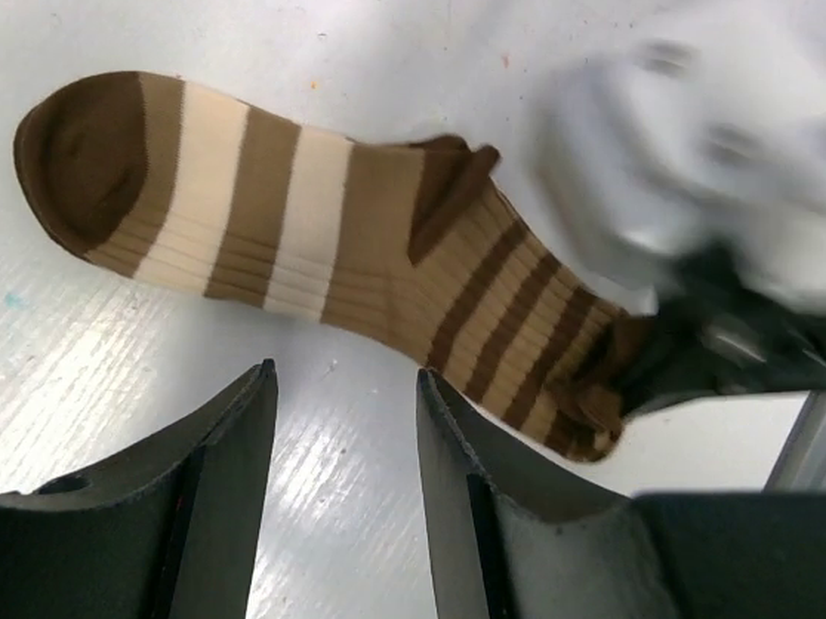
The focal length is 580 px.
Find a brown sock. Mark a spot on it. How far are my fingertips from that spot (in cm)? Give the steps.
Where the fingertips would meet: pixel (344, 379), depth ≈ 14.9 cm
Brown sock: pixel (160, 179), depth ≈ 22.4 cm
Forward = object depth - fingertip depth = 22.4 - 14.9 = 7.5 cm
Right of the fingertips ≈ -7.5 cm
Down from the fingertips ≈ -6.8 cm
Distance = √(forward² + right² + down²) = √(7.5² + (-7.5)² + (-6.8)²) = 12.6 cm
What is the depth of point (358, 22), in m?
0.248
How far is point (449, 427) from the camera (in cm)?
10.1
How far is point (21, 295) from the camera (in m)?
0.211
